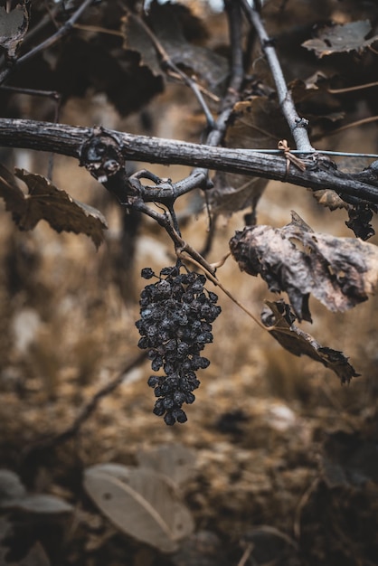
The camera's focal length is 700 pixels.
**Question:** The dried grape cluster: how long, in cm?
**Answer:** Looks like 10.9 centimeters.

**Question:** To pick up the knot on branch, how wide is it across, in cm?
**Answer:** That'd be about 3.5 centimeters.

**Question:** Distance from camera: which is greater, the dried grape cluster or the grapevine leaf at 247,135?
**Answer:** the grapevine leaf

